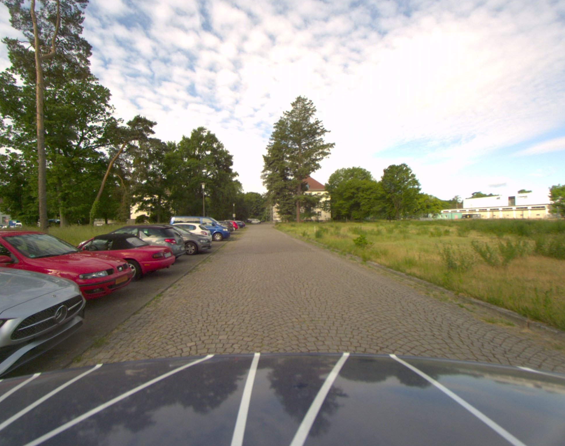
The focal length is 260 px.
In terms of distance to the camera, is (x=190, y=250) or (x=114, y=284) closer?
(x=114, y=284)

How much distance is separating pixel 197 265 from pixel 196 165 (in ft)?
192

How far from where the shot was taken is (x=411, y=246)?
14.0m

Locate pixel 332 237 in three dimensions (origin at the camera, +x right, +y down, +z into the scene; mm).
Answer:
(3420, 976, 18938)

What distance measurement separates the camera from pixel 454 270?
7293 mm

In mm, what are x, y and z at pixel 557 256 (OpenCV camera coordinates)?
(8401, 1028, 8990)

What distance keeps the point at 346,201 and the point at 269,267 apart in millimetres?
60044

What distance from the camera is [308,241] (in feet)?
64.2

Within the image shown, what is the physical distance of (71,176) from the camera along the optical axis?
121ft

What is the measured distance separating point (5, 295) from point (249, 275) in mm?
5586

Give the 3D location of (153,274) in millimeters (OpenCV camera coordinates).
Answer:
(-3395, 1347, 6625)

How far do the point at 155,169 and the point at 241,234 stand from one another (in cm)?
4004

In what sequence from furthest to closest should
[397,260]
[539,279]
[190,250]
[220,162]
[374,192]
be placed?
1. [220,162]
2. [374,192]
3. [190,250]
4. [397,260]
5. [539,279]

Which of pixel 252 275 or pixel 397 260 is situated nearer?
pixel 252 275

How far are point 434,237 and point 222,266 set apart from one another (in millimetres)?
16144

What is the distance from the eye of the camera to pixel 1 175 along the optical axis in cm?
4838

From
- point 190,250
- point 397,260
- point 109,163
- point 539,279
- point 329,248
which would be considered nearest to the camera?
point 539,279

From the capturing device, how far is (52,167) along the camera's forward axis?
111 feet

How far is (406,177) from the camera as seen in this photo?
50109 mm

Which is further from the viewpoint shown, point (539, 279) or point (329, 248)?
point (329, 248)

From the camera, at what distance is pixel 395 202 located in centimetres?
5245

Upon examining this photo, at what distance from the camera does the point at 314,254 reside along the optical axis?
1231 cm

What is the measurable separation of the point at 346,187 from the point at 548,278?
62.1m
